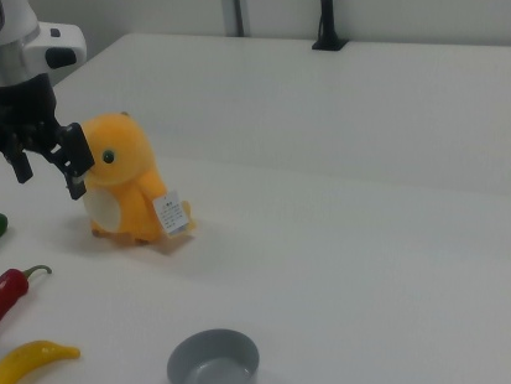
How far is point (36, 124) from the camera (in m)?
0.878
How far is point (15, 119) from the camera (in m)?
0.857
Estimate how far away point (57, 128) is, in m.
0.878
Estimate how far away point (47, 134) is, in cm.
88.0
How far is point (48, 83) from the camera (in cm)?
87.1
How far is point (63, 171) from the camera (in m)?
0.904
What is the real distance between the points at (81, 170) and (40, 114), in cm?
8.0
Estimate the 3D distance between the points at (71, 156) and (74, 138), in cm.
2.2
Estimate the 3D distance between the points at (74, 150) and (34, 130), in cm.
5.7
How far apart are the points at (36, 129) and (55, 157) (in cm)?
4.0
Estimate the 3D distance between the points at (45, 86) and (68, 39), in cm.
6.4
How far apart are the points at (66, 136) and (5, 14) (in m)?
0.153
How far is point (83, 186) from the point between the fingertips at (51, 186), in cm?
5.8
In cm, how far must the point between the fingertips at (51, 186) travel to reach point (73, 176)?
6.7
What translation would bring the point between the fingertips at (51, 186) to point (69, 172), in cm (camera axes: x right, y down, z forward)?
3.6, -1.5, -6.1
